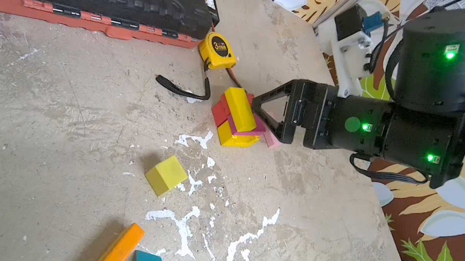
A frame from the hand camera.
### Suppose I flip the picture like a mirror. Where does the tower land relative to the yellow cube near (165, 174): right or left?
left

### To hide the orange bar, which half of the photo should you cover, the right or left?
left

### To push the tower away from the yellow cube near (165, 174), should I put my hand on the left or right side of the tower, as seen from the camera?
left

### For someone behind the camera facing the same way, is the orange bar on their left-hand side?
yes

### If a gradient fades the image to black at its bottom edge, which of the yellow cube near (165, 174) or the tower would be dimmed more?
the yellow cube

